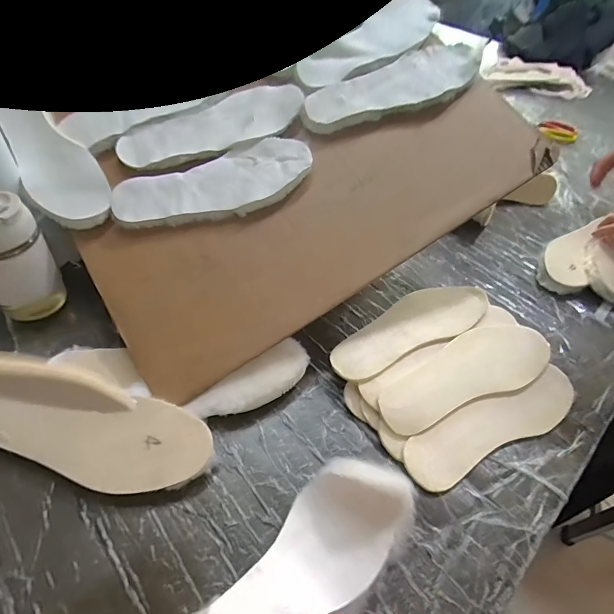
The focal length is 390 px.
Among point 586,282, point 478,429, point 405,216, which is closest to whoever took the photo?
point 478,429

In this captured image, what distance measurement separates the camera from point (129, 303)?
460 millimetres

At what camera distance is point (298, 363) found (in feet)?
1.55

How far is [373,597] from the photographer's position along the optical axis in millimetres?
340

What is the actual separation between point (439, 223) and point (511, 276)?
9.32 inches

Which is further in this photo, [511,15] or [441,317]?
[511,15]

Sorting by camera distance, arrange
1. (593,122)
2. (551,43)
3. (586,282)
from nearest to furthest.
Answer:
(586,282) → (593,122) → (551,43)

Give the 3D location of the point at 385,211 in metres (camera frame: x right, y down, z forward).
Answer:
(0.100, -0.122, 0.501)

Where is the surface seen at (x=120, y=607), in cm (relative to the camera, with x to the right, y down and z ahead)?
(-15.7, 25.3, 33.0)

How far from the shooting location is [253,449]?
0.43m

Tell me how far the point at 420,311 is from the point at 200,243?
0.31 meters

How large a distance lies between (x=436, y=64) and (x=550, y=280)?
36.5cm

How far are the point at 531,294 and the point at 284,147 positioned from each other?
44.1 centimetres

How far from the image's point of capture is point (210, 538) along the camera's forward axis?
36.9cm

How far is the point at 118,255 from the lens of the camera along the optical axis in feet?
1.56

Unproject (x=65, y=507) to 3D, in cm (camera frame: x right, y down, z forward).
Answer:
(-23.4, 19.4, 37.9)

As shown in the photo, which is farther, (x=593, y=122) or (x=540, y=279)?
(x=593, y=122)

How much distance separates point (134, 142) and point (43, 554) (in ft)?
1.53

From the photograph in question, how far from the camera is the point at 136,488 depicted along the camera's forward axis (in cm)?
38.0

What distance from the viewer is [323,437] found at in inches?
17.47

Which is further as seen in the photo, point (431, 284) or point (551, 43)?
point (551, 43)

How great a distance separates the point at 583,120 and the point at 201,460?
48.56 inches

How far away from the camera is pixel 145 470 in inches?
15.16
